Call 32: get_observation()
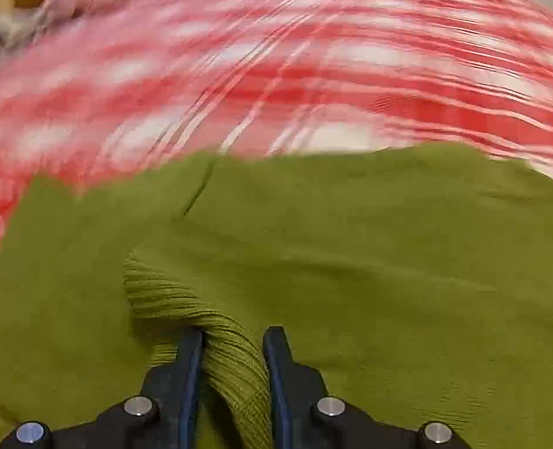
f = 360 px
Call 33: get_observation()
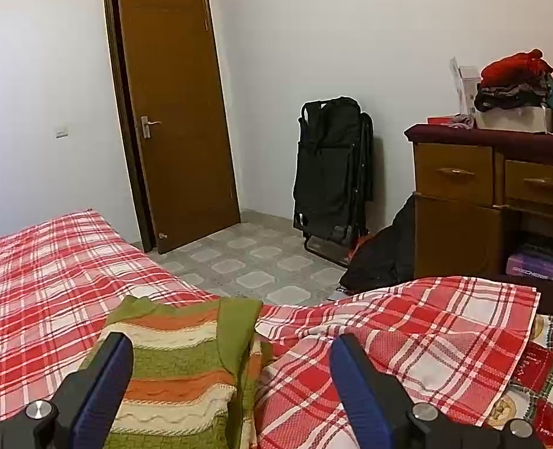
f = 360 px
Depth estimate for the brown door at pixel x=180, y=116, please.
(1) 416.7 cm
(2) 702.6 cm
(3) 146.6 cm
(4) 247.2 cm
4
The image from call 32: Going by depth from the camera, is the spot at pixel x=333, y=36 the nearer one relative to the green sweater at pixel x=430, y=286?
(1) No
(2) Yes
1
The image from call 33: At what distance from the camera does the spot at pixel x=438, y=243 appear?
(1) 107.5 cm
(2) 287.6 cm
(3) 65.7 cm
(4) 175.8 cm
1
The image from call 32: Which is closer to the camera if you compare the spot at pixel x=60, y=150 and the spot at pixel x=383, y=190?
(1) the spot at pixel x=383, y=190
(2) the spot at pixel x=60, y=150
1
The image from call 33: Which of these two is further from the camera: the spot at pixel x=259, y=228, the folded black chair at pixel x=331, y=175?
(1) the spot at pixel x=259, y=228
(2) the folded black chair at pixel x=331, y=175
1
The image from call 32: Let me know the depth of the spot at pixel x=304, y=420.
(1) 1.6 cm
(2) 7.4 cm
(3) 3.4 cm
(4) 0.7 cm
2
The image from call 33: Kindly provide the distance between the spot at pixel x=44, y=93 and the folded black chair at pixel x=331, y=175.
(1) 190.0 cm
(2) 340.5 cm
1
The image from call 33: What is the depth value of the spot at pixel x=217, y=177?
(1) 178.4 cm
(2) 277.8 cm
2
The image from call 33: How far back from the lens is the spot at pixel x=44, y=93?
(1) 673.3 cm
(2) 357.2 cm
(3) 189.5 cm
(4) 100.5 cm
3
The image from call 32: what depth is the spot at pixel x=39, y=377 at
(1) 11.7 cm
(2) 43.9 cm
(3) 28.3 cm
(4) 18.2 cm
1
